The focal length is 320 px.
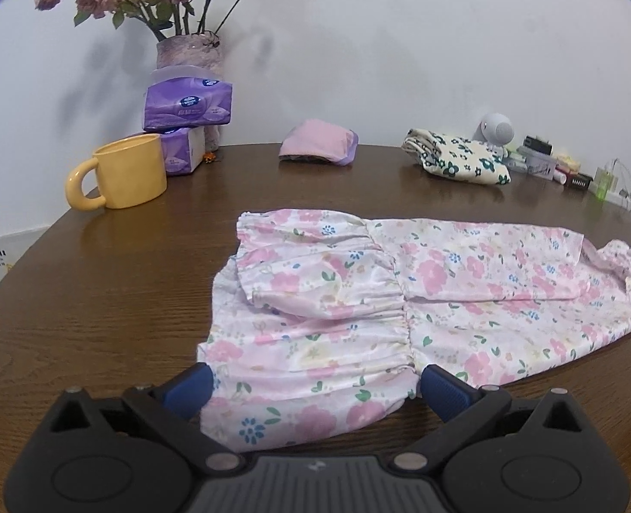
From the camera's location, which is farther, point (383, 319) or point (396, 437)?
point (383, 319)

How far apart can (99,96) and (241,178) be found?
49.1 cm

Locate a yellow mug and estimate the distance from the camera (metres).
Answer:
(124, 174), 0.330 metres

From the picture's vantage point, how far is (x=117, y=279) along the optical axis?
223 mm

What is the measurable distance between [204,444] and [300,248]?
15.1 centimetres

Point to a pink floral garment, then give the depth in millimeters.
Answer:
(361, 299), 181 millimeters

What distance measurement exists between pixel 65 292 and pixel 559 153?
44.71 inches

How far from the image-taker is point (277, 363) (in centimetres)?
15.2

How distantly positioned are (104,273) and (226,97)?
331 mm

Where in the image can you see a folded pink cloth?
(318, 146)

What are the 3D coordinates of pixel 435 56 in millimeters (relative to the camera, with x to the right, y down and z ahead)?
(270, -468, 591)

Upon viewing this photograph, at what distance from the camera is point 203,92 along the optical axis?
41.2cm

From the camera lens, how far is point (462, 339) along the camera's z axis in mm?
166

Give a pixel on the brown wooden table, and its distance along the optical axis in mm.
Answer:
(102, 317), 184 mm

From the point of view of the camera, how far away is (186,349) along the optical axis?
16.7 centimetres

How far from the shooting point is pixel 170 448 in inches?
2.36

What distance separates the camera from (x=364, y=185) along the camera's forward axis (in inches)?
16.50

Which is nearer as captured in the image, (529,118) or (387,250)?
(387,250)

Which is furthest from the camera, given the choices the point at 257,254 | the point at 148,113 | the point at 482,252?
the point at 148,113

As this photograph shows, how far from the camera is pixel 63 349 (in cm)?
15.5

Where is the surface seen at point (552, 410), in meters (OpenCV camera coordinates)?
(0.071, 0.043, 0.067)
